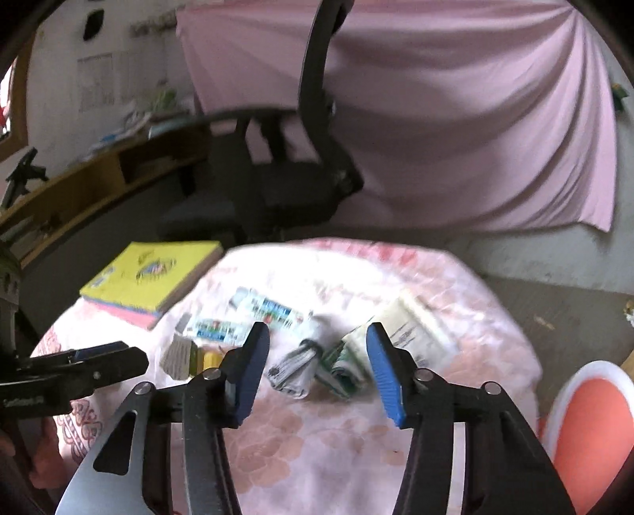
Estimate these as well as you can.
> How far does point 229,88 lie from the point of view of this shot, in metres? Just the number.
0.721
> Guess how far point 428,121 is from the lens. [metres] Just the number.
0.647
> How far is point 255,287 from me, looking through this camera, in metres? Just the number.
0.219
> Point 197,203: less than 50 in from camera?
Yes
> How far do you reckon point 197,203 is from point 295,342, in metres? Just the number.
0.480
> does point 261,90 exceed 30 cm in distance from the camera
Yes
